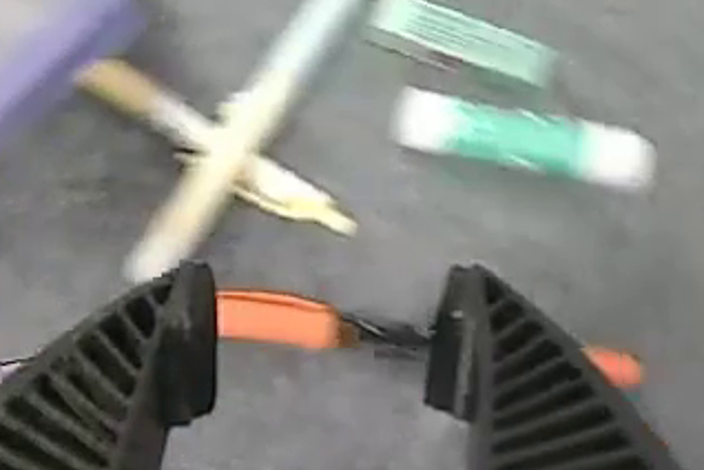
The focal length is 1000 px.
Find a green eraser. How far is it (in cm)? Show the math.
Location: (410, 25)
Edges: (375, 13), (550, 76)
Apparent size = √((550 − 375)² + (76 − 13)²) = 186 px
True size ≈ 6.7 cm
Depth = focal length × true size / apparent size = 1000 × 6.7 / 186 = 36.0 cm
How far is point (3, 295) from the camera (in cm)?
30.6
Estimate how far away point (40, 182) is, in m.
0.320
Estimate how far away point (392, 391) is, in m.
0.312
